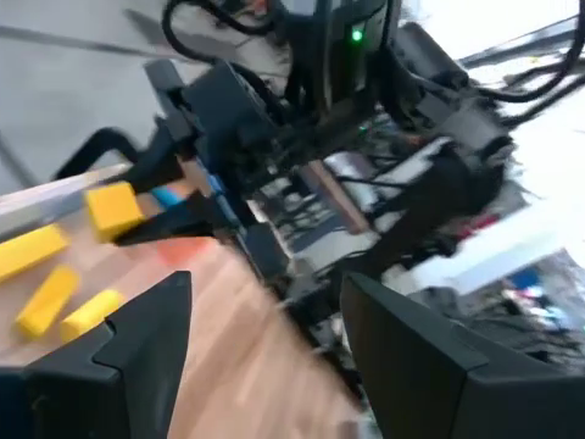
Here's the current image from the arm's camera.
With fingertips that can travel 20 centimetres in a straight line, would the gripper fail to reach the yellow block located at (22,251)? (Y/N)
Y
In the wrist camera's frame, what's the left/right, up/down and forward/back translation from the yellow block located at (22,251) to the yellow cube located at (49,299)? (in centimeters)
2.9 centimetres right, 4.3 centimetres down and 0.8 centimetres back
